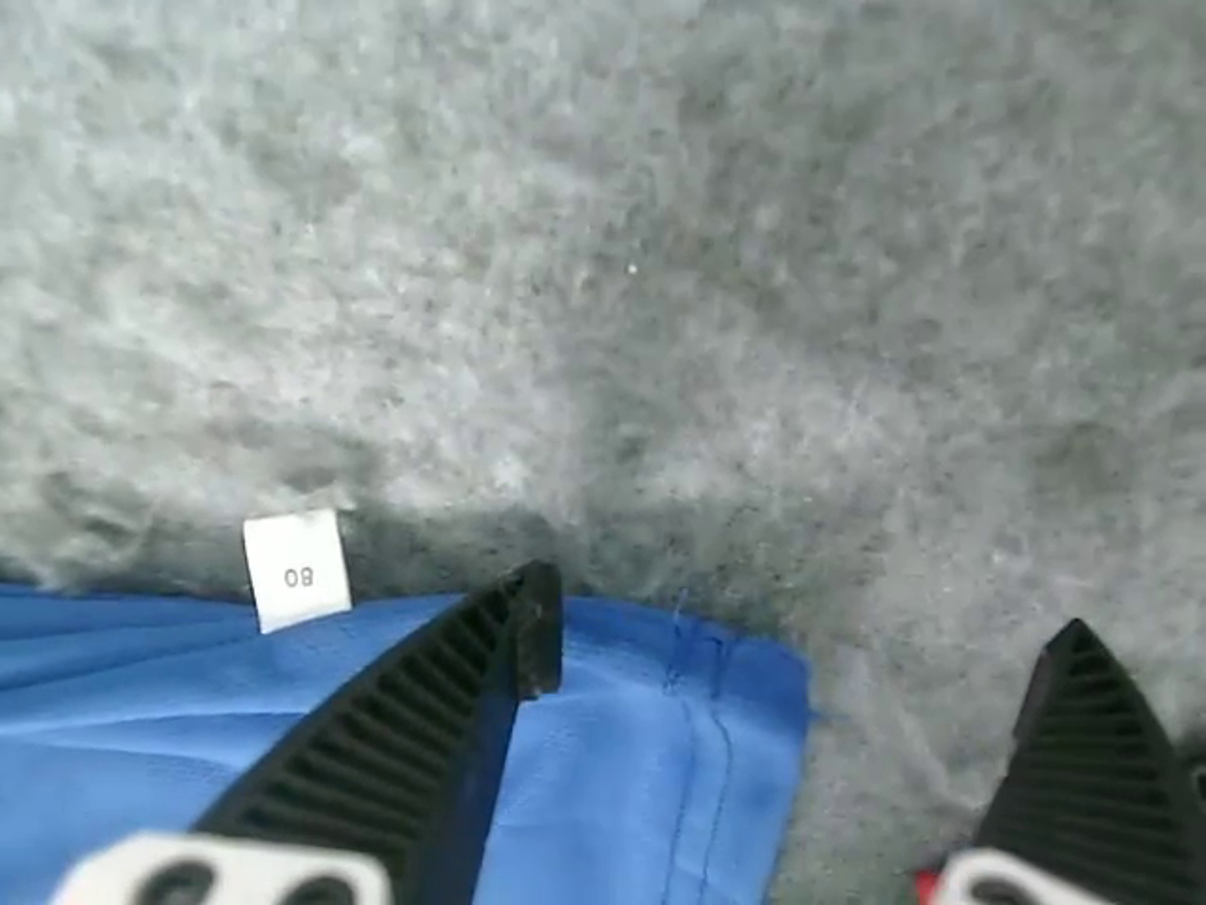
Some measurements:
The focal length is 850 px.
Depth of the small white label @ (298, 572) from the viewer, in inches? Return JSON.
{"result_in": 5.4}
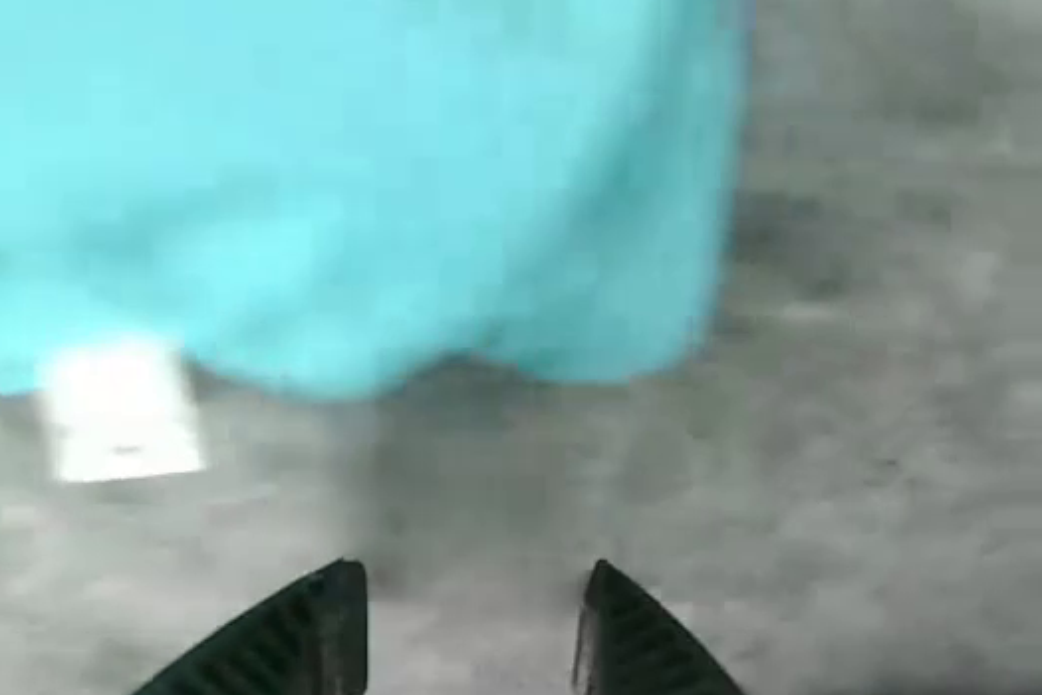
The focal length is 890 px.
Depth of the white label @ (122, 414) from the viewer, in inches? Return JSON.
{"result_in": 4.4}
